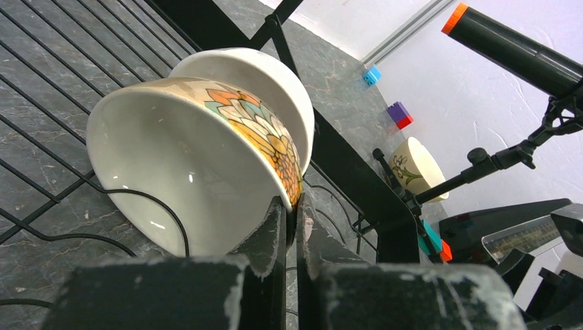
The distance from the camera to point (250,20) exceeds that to point (322,145) by 12cm.
The z-distance from the camera to point (25,104) is 18cm.
The difference in camera distance, point (424,196) minus point (202,136), is 24cm.
Comparing point (81,169) with point (355,133), the object at greater depth is point (355,133).
